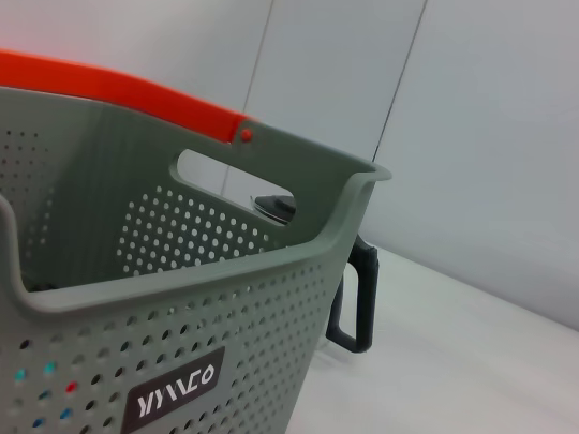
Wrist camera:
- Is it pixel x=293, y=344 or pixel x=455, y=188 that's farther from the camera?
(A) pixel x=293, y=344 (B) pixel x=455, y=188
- B
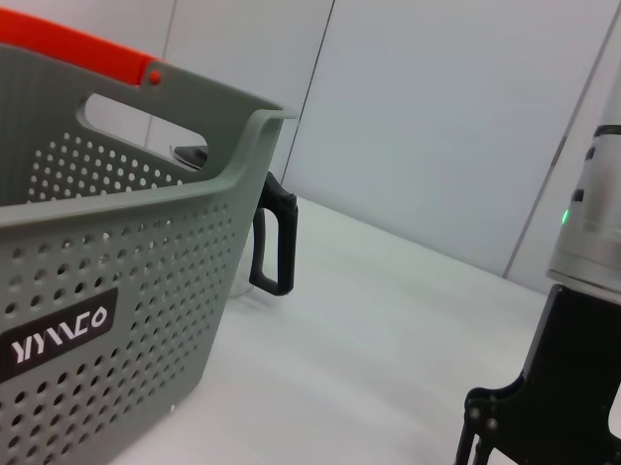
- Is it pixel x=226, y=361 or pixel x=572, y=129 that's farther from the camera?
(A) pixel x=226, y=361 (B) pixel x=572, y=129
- B
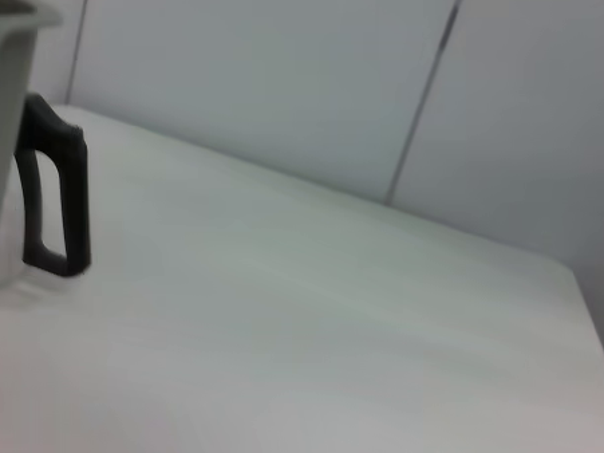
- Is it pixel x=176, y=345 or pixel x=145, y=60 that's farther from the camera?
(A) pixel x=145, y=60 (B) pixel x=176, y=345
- A
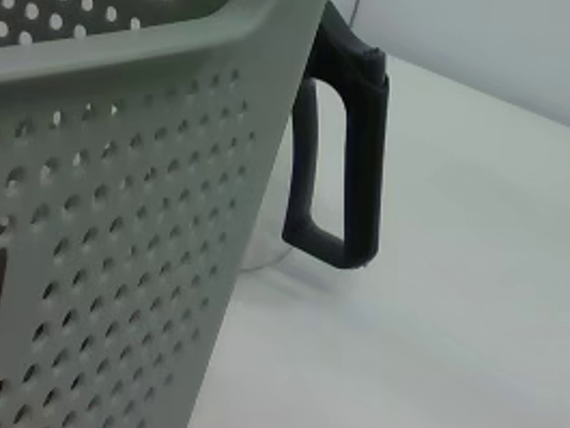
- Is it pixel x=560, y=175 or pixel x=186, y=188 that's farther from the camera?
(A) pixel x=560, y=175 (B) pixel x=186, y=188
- A
